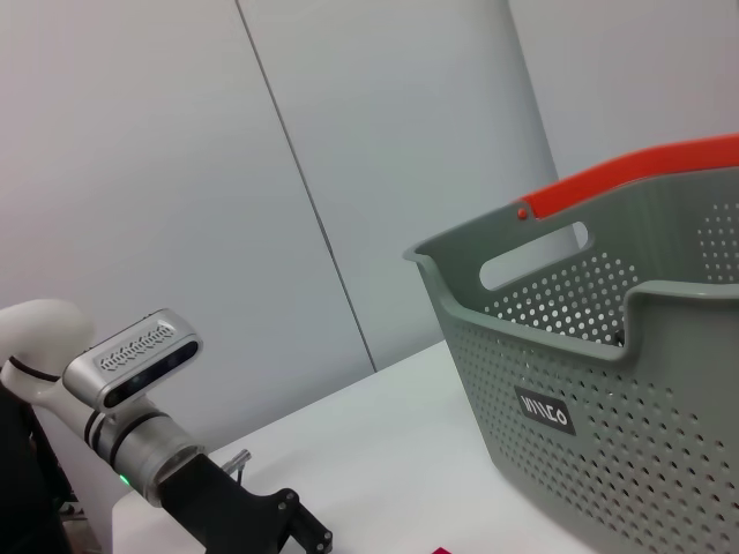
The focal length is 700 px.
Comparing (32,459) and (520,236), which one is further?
(32,459)

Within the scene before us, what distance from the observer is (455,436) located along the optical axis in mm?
660

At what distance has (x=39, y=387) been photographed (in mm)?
558

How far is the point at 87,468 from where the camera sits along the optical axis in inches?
33.83

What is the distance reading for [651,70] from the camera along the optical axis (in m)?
0.689

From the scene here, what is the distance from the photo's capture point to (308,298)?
3.011ft

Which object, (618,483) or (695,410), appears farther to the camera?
(618,483)

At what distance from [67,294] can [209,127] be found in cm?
25.9

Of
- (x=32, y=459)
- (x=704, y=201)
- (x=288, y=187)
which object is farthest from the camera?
(x=288, y=187)

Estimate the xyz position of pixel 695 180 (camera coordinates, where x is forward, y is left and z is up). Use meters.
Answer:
(0.580, -0.262, 0.081)

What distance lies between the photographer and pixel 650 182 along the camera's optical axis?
61.2 centimetres

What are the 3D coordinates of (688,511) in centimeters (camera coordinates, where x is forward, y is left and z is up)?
(33.2, -14.7, -10.9)

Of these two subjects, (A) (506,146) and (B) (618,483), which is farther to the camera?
(A) (506,146)

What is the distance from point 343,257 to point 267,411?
8.87 inches

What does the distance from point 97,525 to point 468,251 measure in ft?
1.957

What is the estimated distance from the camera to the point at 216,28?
2.755 feet

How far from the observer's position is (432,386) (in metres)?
0.801

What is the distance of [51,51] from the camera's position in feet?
2.598

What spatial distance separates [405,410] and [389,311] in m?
0.216

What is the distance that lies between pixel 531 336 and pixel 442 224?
0.584 meters

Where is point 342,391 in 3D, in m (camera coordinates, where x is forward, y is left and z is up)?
(0.894, 0.043, -0.144)

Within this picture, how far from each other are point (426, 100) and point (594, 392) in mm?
640

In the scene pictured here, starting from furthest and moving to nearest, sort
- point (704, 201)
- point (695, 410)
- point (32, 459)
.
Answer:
point (32, 459)
point (704, 201)
point (695, 410)
